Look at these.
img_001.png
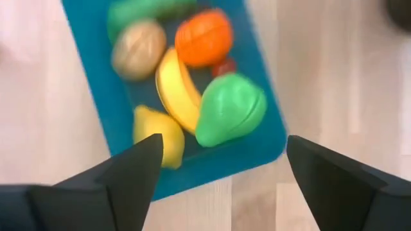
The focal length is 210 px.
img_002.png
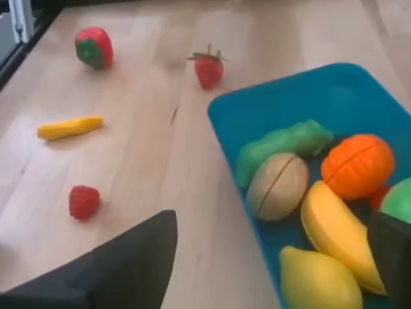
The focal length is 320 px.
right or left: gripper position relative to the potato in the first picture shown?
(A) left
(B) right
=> (B) right
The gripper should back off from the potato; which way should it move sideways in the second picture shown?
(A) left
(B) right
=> (A) left
